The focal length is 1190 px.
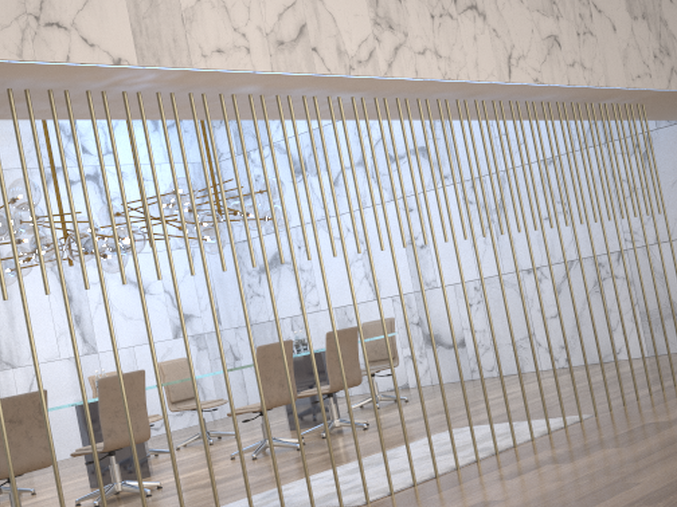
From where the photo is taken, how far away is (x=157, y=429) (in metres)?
15.9

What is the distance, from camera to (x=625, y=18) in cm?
1021

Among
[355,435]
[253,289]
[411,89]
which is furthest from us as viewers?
[253,289]

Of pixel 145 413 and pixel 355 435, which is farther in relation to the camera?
pixel 145 413

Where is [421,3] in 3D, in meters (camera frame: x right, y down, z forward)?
(0.52, -1.62, 7.86)

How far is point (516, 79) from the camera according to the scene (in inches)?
340

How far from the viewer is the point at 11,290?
571 inches

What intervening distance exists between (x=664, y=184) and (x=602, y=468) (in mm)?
7523

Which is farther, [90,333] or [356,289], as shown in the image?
[356,289]

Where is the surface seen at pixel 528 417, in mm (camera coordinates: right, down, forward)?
(1322, 1155, 8461)

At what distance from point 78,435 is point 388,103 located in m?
8.17

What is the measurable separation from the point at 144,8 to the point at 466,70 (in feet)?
9.44

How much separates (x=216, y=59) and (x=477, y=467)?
3160mm

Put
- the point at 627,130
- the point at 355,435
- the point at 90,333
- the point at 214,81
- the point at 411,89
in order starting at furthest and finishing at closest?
the point at 90,333, the point at 627,130, the point at 411,89, the point at 355,435, the point at 214,81

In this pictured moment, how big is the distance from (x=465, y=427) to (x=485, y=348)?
5.36 m

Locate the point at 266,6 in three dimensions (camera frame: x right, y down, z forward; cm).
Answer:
(-40, -137, 664)

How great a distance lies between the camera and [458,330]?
50.9 feet

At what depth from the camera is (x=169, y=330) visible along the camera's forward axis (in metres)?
16.4

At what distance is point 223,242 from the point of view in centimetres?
1190

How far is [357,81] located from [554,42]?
241cm

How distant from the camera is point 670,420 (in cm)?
825

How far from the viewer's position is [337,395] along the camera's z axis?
1682 centimetres

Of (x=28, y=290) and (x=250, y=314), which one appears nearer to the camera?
(x=28, y=290)
